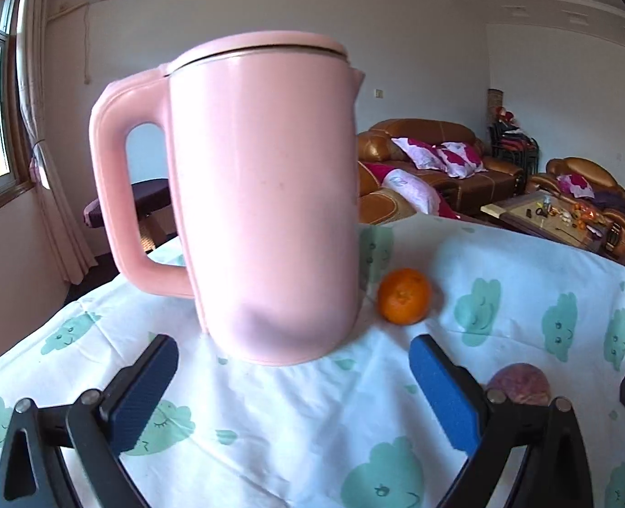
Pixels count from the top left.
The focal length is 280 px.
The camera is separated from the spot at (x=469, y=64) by 110.3 in.
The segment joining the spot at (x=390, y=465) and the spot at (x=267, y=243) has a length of 5.8 in.
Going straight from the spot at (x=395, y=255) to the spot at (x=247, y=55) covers 8.1 in.
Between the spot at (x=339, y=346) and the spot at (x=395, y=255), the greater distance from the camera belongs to the spot at (x=395, y=255).
